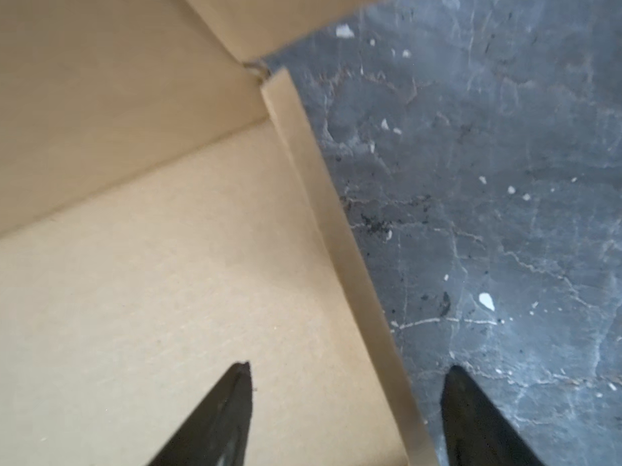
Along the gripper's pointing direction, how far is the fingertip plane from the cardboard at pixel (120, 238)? About 4.6 centimeters along the axis.
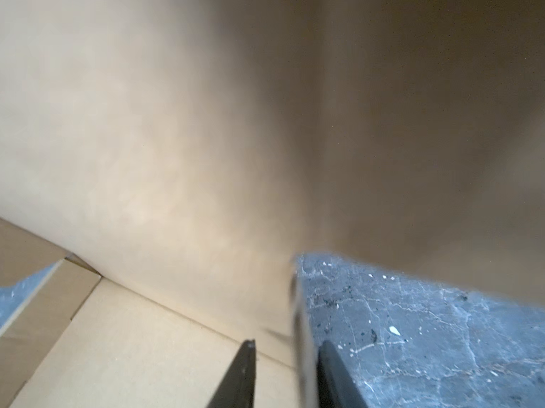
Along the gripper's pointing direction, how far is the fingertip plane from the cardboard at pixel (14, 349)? About 7.7 centimeters along the axis.
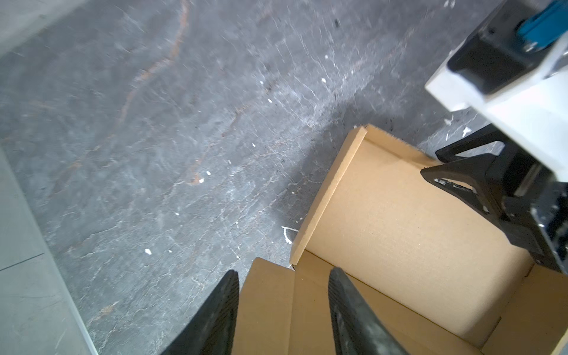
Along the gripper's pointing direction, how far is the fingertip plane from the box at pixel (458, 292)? About 9.8 centimeters along the axis.
